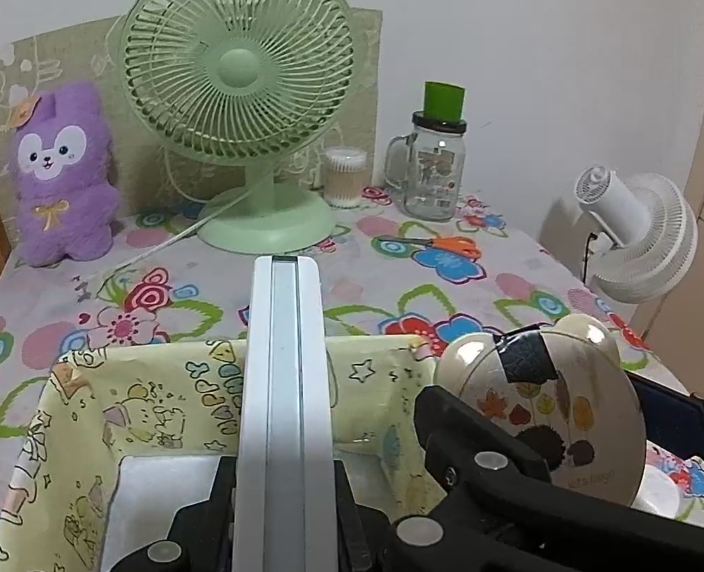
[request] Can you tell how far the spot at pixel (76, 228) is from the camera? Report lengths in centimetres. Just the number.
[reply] 42.1
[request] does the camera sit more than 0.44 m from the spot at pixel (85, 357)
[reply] No
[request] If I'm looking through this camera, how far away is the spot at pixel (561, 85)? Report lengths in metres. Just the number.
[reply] 0.717
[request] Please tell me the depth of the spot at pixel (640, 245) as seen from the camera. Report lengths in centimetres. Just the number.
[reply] 72.1
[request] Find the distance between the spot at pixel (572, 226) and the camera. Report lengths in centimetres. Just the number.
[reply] 93.8
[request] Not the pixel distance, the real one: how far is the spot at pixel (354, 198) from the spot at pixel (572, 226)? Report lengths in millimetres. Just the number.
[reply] 624
